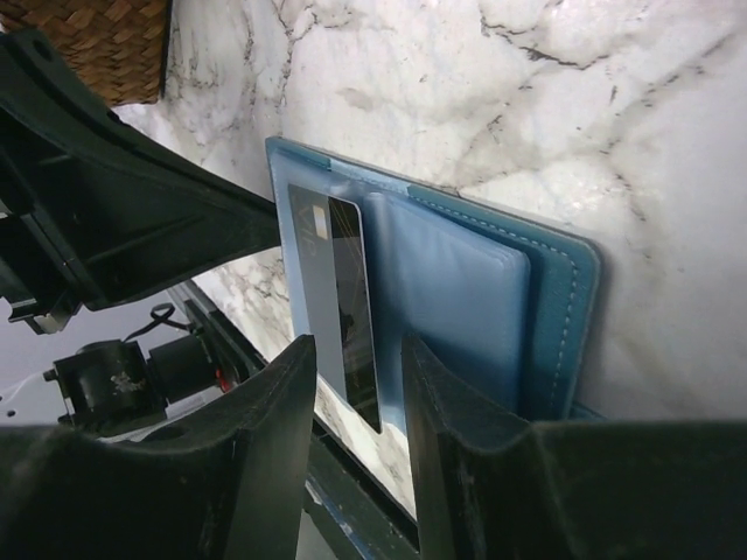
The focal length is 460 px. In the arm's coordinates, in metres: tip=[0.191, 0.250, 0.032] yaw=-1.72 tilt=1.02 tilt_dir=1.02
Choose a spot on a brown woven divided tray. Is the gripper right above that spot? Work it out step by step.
Brown woven divided tray: at (110, 41)
Where the gripper would land: (383, 332)
Gap right in the picture: about -0.226 m
Gap up in the picture: about 0.081 m
Picture right, in the arm's axes = (cos(yaw), sin(yaw)) = (cos(-1.72), sin(-1.72)) = (-0.149, -0.989)
Picture up, in the arm's axes = (-sin(yaw), cos(yaw)) = (0.989, -0.149)
Move = gap right * picture right + gap up * picture up = -0.226 * (-0.149, -0.989) + 0.081 * (0.989, -0.149) = (0.114, 0.211) m
Target = tip + move = (0.191, 0.250) + (0.114, 0.211) = (0.305, 0.461) m
Distance to move = sqrt(0.114^2 + 0.211^2) = 0.240 m
Lined up (within 0.02 m)? 0.240 >= 0.02, so no
